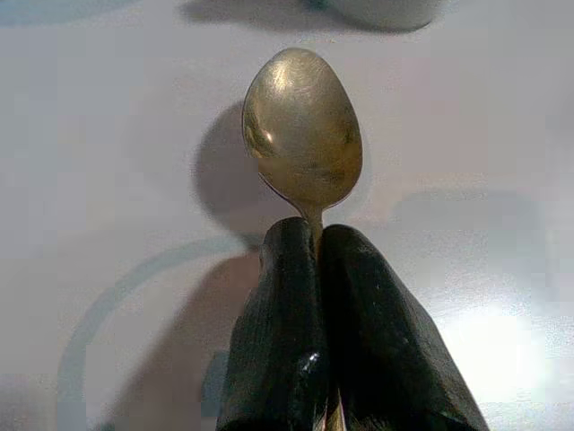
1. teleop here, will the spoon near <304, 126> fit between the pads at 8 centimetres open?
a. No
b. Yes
b
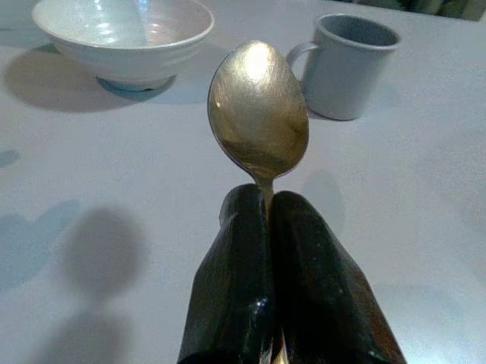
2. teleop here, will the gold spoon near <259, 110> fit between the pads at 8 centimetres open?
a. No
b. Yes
b
